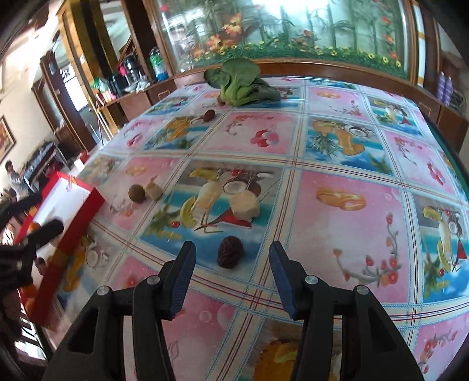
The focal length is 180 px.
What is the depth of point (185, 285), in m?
0.081
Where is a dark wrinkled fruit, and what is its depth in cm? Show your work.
Position in the image: (230, 250)
Edge pixels: (218, 248), (241, 256)
Span in pixels = sqrt((241 - 218)**2 + (256 - 248)**2) = 24 px
Physical span ~ 1.9 cm
Depth = focal length * physical span / span in pixels = 180 * 1.9 / 24 = 14.2 cm
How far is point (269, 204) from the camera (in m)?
0.169
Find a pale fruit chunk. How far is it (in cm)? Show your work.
Position in the image: (245, 204)
Edge pixels: (239, 193), (251, 220)
Span in pixels = sqrt((251 - 239)**2 + (220 - 193)**2) = 30 px
Physical span ~ 2.6 cm
Depth = focal length * physical span / span in pixels = 180 * 2.6 / 30 = 15.6 cm
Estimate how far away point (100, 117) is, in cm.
152.1
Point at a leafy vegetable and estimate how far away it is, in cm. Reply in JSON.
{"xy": [238, 82], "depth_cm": 30.3}
